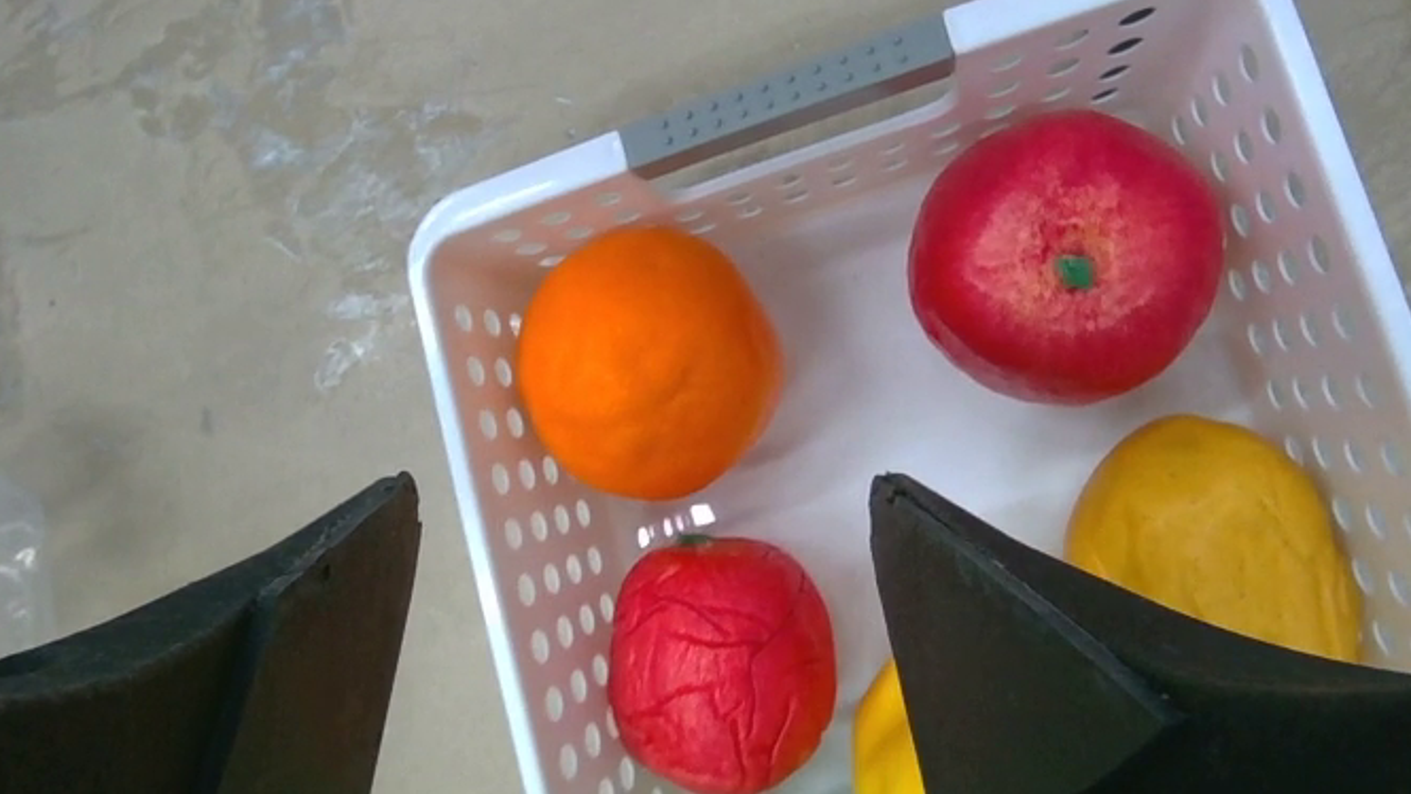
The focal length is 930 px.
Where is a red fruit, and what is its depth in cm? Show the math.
Position in the image: (1066, 255)
Edges: (978, 381), (1150, 136)
Span in pixels = sqrt((1150 - 978)^2 + (381 - 136)^2) = 299 px
Real span ≈ 6.8 cm
Depth = focal length * real span / span in pixels = 930 * 6.8 / 299 = 21.2 cm
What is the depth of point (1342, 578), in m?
0.211
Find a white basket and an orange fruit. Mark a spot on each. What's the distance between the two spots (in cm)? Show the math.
White basket: at (1153, 32), depth ≈ 21.7 cm
Orange fruit: at (648, 351), depth ≈ 23.0 cm
Difference in the image plane ≈ 14.2 cm
Depth difference = 23.0 - 21.7 = 1.3 cm
Distance = sqrt(difference in the image plane^2 + depth difference^2) = sqrt(14.2^2 + 1.3^2) = 14.3 cm
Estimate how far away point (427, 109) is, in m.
0.338
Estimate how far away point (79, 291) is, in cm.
37.9
